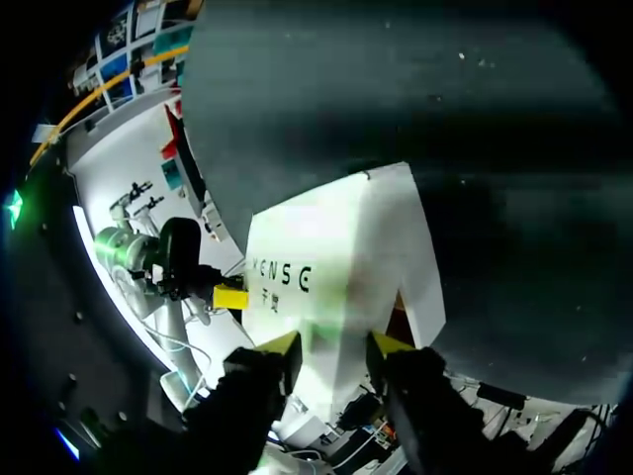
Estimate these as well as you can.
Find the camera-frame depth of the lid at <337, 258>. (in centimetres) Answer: Close to 11.1 cm.
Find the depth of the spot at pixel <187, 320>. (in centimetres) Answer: Close to 142.9 cm.
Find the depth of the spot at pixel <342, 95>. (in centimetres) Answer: Close to 11.3 cm.
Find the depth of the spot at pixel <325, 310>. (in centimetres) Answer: Close to 11.5 cm.
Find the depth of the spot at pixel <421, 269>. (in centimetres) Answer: Close to 12.7 cm.
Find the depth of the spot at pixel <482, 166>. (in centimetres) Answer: Close to 8.0 cm.
